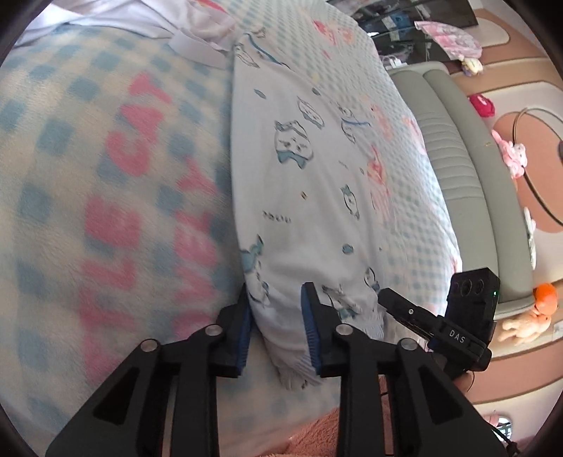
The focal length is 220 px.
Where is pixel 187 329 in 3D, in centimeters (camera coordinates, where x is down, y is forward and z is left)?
(4.3, 8.5, 4.0)

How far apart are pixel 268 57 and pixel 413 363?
0.277m

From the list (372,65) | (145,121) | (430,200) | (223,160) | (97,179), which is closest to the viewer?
(97,179)

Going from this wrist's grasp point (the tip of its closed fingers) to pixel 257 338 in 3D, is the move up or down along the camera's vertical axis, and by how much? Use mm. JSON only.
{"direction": "down", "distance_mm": 26}

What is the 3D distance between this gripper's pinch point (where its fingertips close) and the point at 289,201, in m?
0.060

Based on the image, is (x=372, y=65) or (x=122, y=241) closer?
(x=122, y=241)

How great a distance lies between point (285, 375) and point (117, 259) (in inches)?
4.69

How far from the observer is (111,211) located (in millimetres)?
69

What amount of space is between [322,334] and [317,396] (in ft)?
0.400

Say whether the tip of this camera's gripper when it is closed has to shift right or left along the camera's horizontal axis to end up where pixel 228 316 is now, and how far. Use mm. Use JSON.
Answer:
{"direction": "left", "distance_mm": 21}

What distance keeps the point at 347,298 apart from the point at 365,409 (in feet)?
0.400

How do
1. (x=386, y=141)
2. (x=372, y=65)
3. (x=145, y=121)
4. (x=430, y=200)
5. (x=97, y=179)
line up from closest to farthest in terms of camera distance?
(x=97, y=179) < (x=145, y=121) < (x=386, y=141) < (x=430, y=200) < (x=372, y=65)

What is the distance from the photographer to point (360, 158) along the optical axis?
266mm

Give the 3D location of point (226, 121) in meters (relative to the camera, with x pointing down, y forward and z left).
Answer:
(-0.076, 0.132, 0.034)

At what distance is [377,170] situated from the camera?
382mm

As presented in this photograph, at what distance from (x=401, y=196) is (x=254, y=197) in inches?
17.80

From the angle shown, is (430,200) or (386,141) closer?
(386,141)

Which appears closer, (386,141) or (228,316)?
(228,316)

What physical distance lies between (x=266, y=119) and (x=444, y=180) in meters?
0.987

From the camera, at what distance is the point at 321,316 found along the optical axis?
86mm

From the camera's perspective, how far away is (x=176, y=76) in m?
0.104

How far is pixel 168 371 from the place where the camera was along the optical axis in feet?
0.198

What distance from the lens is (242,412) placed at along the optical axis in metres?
0.091

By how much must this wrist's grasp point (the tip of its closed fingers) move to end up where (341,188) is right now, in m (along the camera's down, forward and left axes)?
(-0.078, 0.066, -0.062)

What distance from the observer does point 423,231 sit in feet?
1.464

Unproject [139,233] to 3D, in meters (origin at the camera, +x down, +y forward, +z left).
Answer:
(0.000, 0.078, 0.057)

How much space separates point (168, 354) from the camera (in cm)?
6.3
